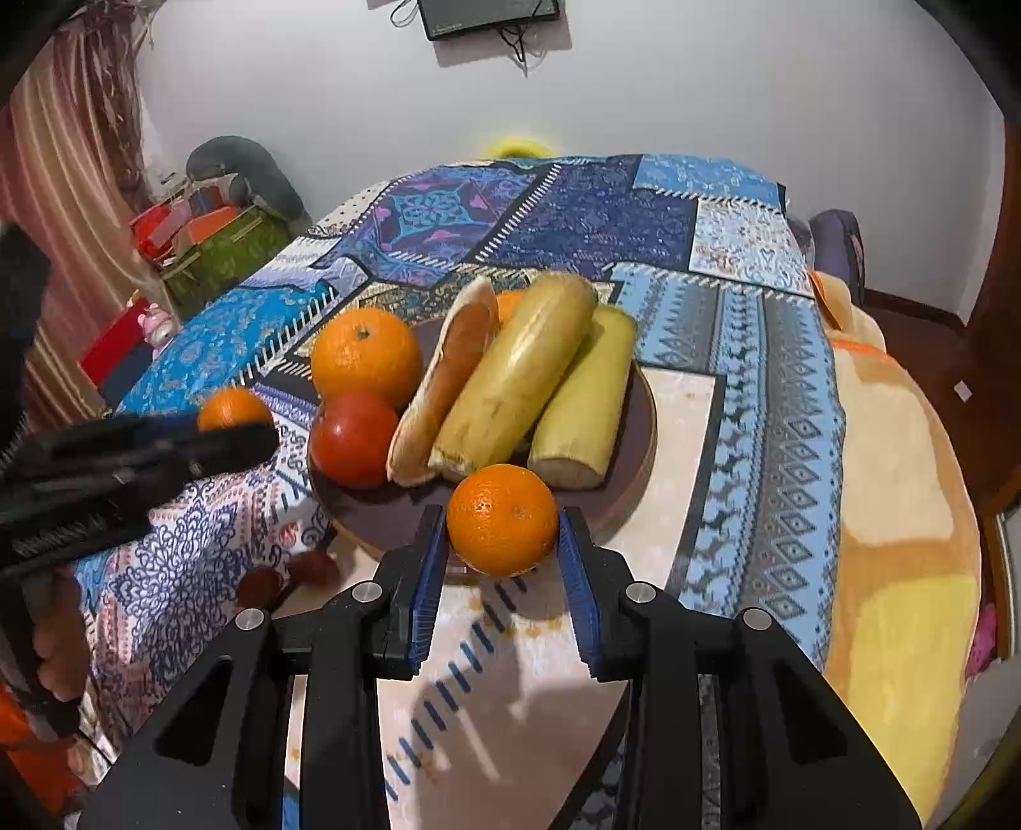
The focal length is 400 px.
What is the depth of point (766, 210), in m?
0.317
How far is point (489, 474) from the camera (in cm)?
11.5
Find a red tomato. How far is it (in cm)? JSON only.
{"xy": [352, 430], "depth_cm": 17.1}
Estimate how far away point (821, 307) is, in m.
0.262
